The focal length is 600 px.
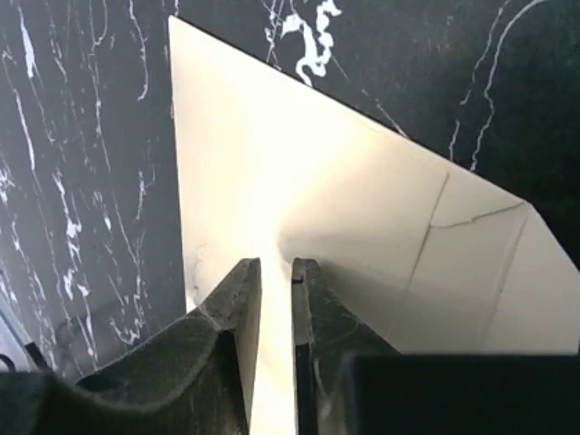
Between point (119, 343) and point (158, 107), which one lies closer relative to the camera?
point (158, 107)

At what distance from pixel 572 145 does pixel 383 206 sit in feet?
0.145

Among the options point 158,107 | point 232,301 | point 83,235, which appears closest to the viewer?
point 232,301

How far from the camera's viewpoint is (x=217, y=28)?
147 millimetres

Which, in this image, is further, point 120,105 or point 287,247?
point 120,105

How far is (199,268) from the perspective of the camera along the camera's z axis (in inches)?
8.13

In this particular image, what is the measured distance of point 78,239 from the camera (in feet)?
1.048

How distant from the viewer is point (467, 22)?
0.305 ft

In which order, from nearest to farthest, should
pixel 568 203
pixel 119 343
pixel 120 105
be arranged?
pixel 568 203
pixel 120 105
pixel 119 343

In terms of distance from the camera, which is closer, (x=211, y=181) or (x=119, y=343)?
(x=211, y=181)

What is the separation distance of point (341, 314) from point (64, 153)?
0.222 meters

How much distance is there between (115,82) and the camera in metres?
0.207

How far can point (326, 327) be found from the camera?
96 mm

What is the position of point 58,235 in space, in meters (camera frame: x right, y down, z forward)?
(-0.134, 0.010, 0.350)

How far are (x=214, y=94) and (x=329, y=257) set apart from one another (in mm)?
53

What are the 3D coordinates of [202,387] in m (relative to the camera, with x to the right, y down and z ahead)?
(-0.012, 0.023, 0.081)

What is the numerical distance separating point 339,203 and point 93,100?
13.5cm

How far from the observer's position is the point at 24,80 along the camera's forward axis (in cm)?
29.1

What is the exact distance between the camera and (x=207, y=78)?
6.24 inches

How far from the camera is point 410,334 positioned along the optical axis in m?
0.133

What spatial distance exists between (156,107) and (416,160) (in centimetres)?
10.5

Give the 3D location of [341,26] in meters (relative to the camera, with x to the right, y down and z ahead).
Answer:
(0.010, -0.037, 0.114)

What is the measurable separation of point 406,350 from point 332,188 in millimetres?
40
